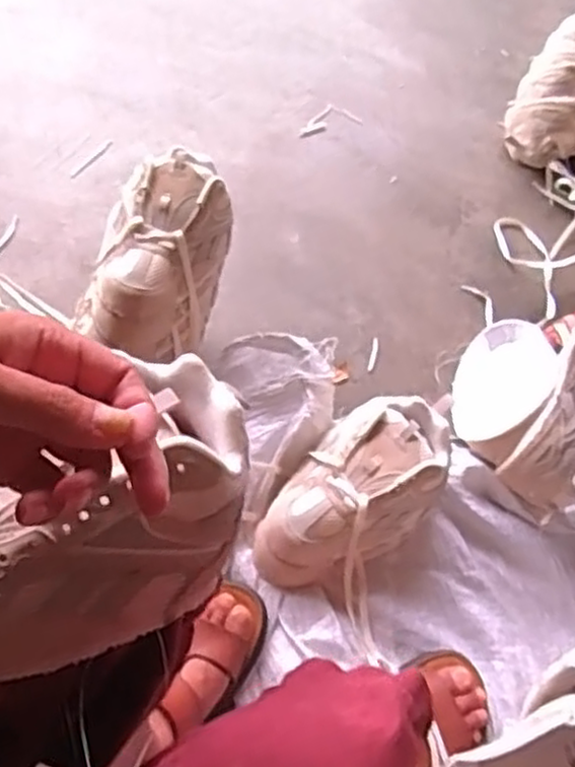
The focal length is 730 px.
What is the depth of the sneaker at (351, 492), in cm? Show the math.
Edge pixels: (431, 407), (273, 586)
Actual span parallel to the image plane ≈ 27.6 cm
Span in the image = √((431 − 273)² + (586 − 407)²) = 239 px
Distance = focal length × actual span / span in the image = 730 × 27.6 / 239 = 84.3 cm
